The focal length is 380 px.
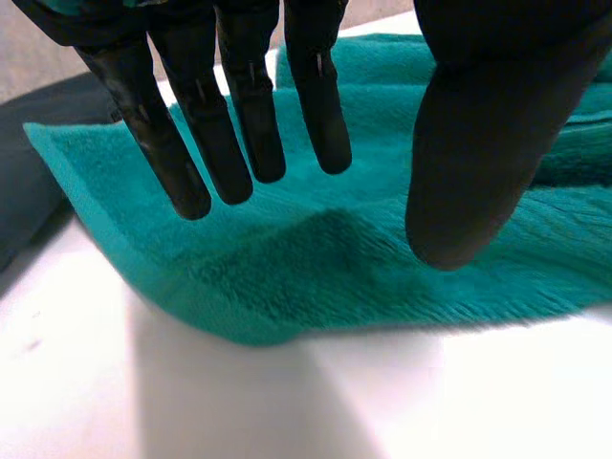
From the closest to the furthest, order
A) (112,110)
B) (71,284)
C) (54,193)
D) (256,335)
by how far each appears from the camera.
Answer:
(256,335) < (71,284) < (54,193) < (112,110)

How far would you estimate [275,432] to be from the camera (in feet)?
0.419

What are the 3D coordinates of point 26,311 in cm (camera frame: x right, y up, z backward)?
(-13.9, -3.9, -18.4)

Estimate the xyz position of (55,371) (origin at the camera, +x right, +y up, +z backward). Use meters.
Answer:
(-0.104, -0.057, -0.154)

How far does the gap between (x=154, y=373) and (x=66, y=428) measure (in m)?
0.033

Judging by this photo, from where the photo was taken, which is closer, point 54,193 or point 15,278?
point 15,278

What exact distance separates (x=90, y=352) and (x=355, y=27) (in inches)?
32.35

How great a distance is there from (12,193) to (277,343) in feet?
0.619

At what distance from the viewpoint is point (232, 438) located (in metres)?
0.127

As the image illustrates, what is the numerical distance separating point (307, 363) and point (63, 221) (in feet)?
0.630

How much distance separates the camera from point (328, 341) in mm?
152

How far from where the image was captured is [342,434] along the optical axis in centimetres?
12.6

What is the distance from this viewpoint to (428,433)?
0.410 ft

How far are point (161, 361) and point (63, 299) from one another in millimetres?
75

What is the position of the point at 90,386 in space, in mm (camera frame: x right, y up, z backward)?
(-85, -60, -146)

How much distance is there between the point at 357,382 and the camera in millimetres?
139

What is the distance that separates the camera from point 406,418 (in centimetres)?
12.9

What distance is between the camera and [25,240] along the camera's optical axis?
0.708 feet

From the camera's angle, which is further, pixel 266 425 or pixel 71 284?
pixel 71 284

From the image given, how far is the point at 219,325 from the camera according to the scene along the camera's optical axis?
0.159 m

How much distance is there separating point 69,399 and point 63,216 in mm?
142

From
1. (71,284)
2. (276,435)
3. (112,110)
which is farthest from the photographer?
(112,110)

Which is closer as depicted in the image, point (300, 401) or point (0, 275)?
point (300, 401)
